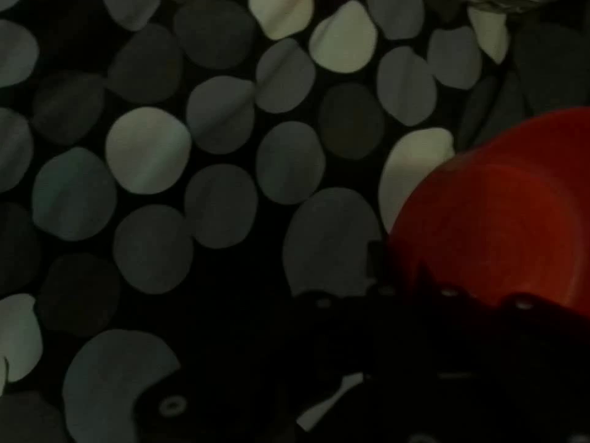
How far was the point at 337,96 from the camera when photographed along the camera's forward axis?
323mm

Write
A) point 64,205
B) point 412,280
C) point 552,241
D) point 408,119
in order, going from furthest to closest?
point 408,119 > point 64,205 > point 552,241 > point 412,280

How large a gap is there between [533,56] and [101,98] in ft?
1.035

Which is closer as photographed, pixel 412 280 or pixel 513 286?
pixel 412 280

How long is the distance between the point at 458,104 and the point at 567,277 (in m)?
0.176

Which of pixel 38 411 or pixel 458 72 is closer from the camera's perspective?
pixel 38 411

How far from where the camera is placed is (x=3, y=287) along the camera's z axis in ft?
0.959

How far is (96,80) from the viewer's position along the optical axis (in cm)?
29.2

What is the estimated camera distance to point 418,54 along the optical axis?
33.4 cm

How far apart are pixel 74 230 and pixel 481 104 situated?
300mm

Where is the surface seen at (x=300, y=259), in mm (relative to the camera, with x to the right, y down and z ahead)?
(4, 27, 316)

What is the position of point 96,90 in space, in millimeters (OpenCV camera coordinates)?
(-126, -83, 291)

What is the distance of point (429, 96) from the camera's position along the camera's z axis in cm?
33.4

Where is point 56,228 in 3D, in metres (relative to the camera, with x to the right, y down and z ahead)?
(-0.150, 0.004, 0.289)

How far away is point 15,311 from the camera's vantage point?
293mm

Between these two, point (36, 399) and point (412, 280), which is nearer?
point (412, 280)

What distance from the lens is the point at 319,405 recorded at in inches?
4.63

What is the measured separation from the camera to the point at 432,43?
0.336m

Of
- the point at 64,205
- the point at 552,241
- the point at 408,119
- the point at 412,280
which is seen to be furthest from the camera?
the point at 408,119

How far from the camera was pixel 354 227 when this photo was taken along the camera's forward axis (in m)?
0.322

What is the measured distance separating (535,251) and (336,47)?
200mm
